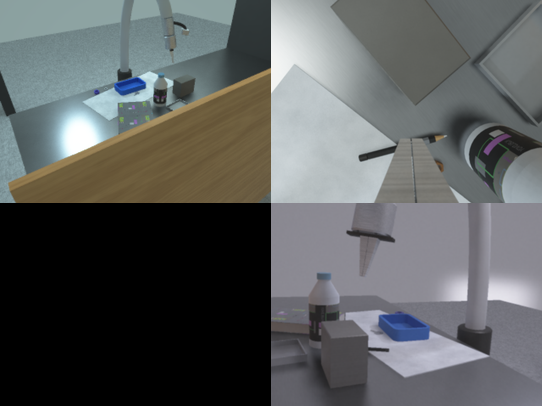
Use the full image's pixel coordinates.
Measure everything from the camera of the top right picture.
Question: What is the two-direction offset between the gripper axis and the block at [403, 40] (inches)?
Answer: Left by 0.1 inches, up by 1.6 inches

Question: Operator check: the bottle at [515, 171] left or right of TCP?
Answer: Right

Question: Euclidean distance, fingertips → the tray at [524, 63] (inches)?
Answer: 8.7 inches

